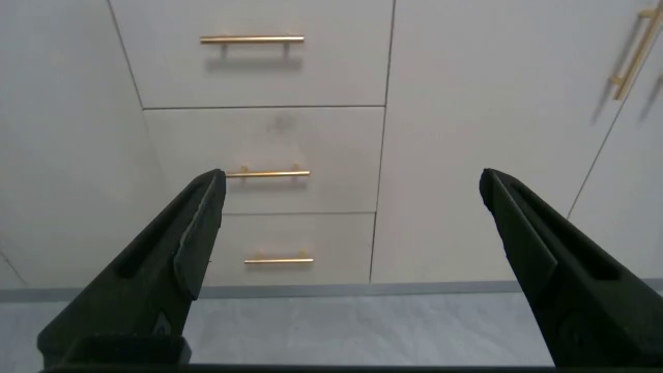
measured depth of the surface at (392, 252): 78 cm.
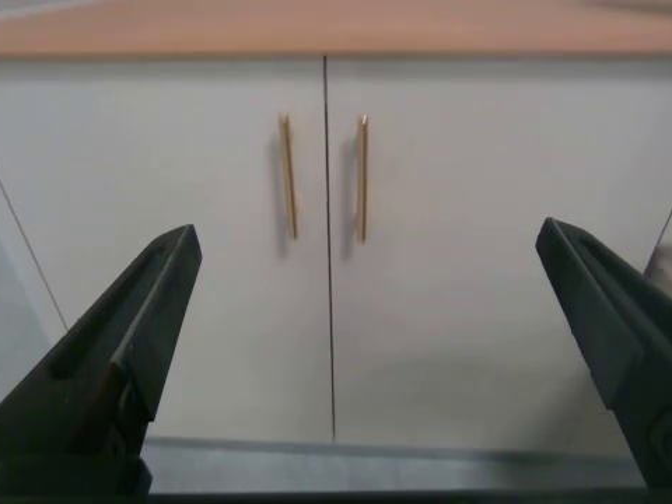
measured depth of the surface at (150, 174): 53 cm.
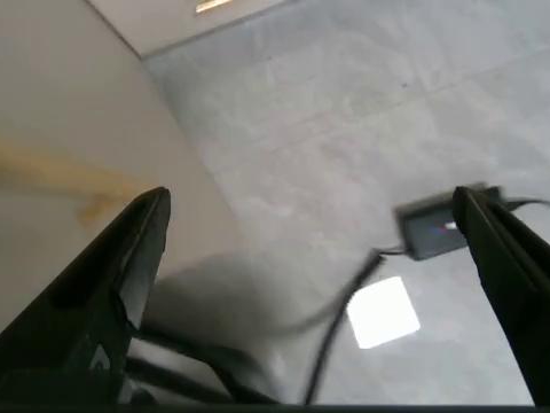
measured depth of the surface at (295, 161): 79 cm.
